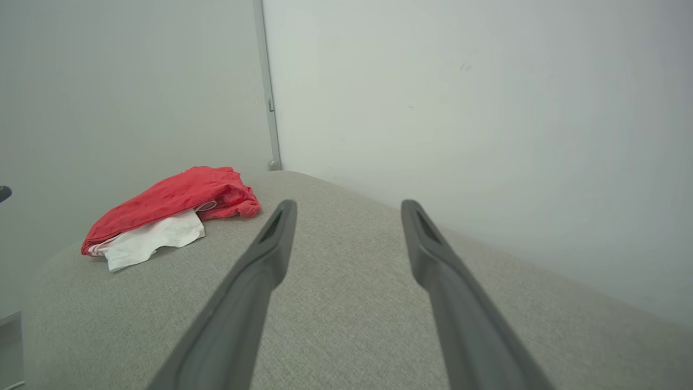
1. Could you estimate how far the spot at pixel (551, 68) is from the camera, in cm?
Somewhere near 43 cm.
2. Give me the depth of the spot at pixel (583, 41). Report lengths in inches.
Around 16 in.
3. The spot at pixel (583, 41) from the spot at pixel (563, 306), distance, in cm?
Around 40 cm, point to point.
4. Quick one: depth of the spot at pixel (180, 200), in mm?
I'd say 421 mm.
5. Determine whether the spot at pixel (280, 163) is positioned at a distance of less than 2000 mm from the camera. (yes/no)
yes
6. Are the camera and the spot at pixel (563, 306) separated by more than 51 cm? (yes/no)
no
